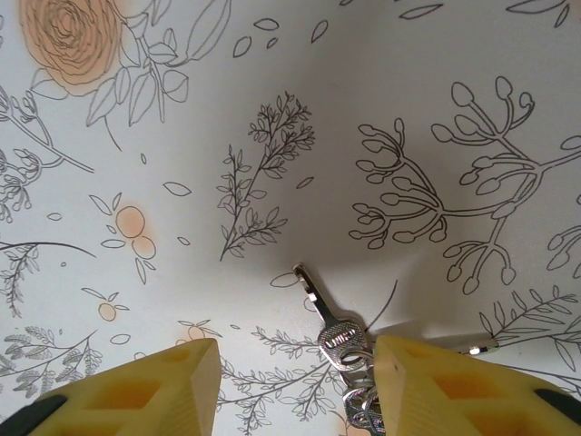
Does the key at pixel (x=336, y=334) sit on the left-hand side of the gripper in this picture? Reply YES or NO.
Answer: NO
